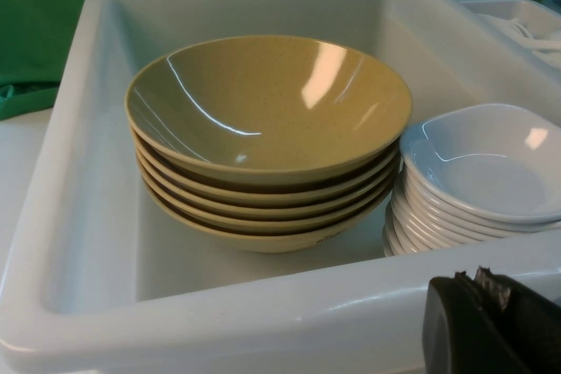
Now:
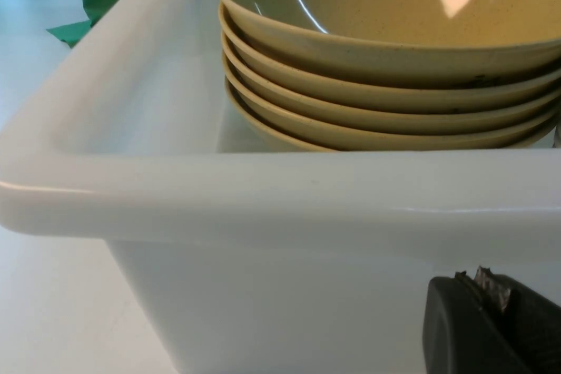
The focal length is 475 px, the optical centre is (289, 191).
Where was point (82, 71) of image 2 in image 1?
[40, 228]
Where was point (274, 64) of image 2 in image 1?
[183, 181]
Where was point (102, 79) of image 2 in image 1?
[57, 231]
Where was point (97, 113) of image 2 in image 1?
[60, 262]
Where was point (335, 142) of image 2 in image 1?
[238, 229]
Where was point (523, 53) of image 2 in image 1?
[355, 161]
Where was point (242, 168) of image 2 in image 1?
[177, 307]
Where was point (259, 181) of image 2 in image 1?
[189, 316]
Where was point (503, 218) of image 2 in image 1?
[333, 317]
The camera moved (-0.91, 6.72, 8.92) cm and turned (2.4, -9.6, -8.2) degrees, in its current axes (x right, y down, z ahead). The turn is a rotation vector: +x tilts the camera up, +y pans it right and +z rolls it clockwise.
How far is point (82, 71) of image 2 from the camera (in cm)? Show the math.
Match in image 1: (40, 228)
Lens distortion: small
Without the rotation = (40, 228) rotated by (-2.4, 9.6, 8.2) degrees = (130, 217)
Shift in y = 217 - 71 = 146 px
Pixels from centre = 217 - 191 = 26 px
Depth = (focal length × move down - pixels from centre × move ahead) / shift = (475 × 6.72 - 26 × 8.92) / 146 = (3192 - 231.92) / 146 = 2960.08 / 146 = 20.3 cm
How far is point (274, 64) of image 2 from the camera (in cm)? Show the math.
Match in image 1: (183, 181)
Lens distortion: small
Without the rotation = (183, 181) rotated by (-2.4, 9.6, 8.2) degrees = (265, 192)
Shift in y = 192 - 64 = 128 px
Pixels from centre = 192 - 191 = 1 px
Depth = (focal length × move down - pixels from centre × move ahead) / shift = (475 × 6.72 - 1 × 8.92) / 128 = (3192 - 8.92) / 128 = 3183.08 / 128 = 24.9 cm
